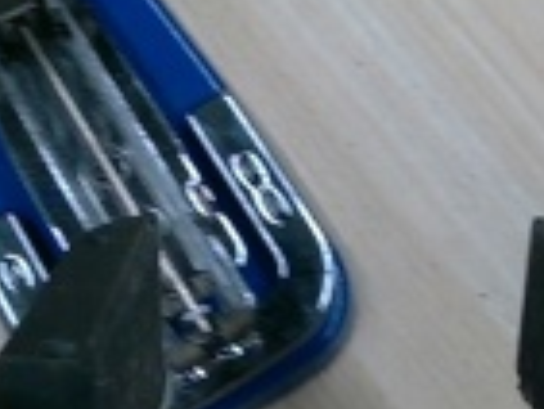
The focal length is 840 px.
I'm checking: the spot at (67, 403) further than 10 centimetres from the camera? Nope
I'm checking: the spot at (434, 206) further than 7 centimetres from the camera? Yep
I'm checking: the spot at (453, 206) further than 8 centimetres from the camera? Yep
I'm checking: the spot at (252, 55) further than 30 centimetres from the camera? Nope
I'm checking: the spot at (349, 248) further than 8.5 centimetres from the camera? Yep
